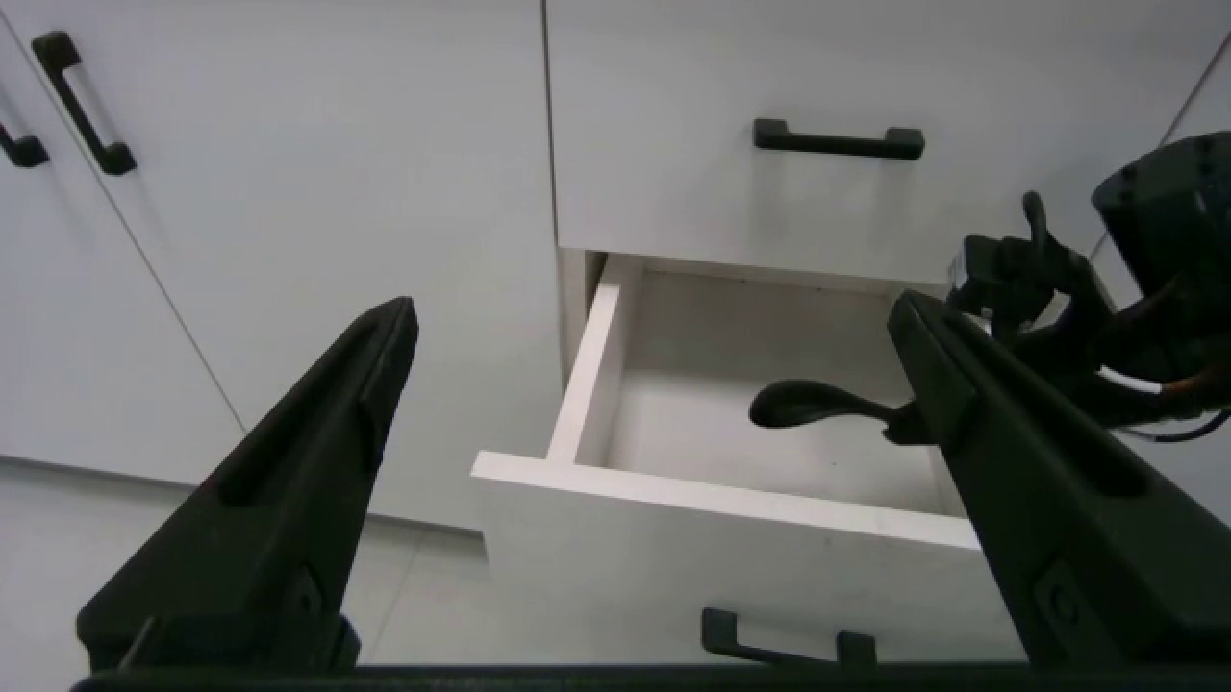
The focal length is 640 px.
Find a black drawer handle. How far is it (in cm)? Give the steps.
Position in the image: (904, 143)
Edge pixels: (754, 134), (924, 145)
Size in the image = sqrt((924 - 754)^2 + (145 - 134)^2) = 170 px
Physical size ≈ 10.1 cm
Depth = focal length * physical size / size in the image = 640 * 10.1 / 170 = 38.0 cm
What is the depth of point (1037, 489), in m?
0.09
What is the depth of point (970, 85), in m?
0.37
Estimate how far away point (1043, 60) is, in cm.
35.5
